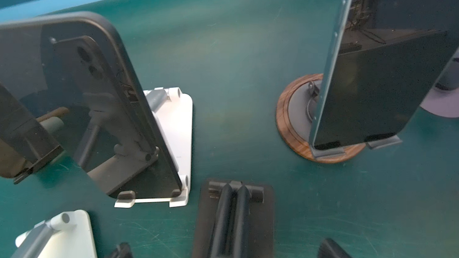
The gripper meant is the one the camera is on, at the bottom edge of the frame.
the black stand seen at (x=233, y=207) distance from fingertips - 2.8 inches
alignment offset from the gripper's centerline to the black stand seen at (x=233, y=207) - right by 0.5 inches, down by 1.4 inches
